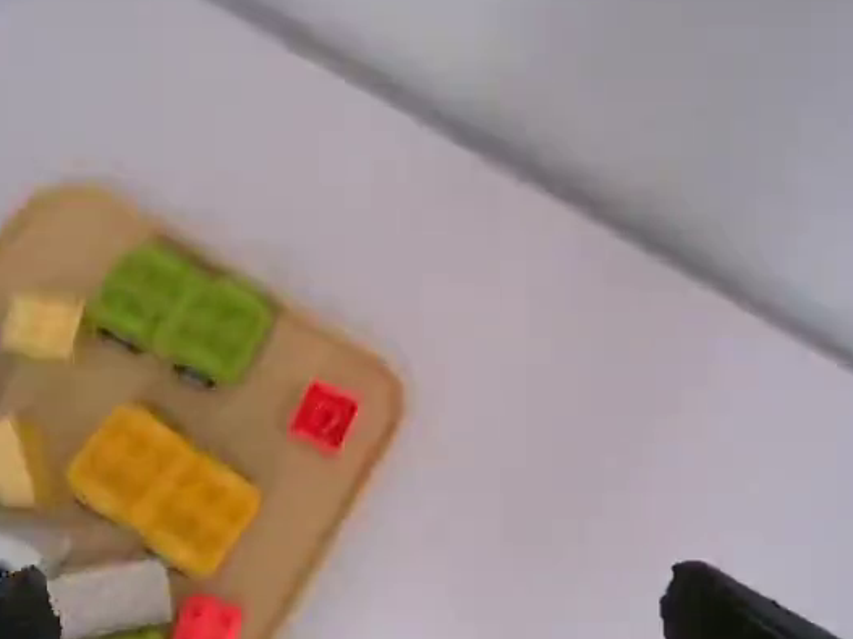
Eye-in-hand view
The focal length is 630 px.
Operator: For alignment with the small red block at (324, 414), would you move the gripper left or right?
Robot: Left
Operator: Left or right of the gripper: the pale yellow block at (42, 325)?
Robot: Left
Operator: What is the current distance between the fingertips and the green wheeled block at (183, 313)? (in cm)
Robot: About 30.8 cm
Operator: Quick one: lateral offset from the jaws to the yellow wheeled block at (164, 490)? (in cm)
Robot: Left: 10.6 cm
Operator: Forward distance along the approach axis, fingertips to the pale yellow block at (42, 325)? (in cm)
Robot: About 27.4 cm
Operator: how much further does the gripper need to advance to be level with the small red block at (324, 414)
(in cm)
Robot: About 25.1 cm
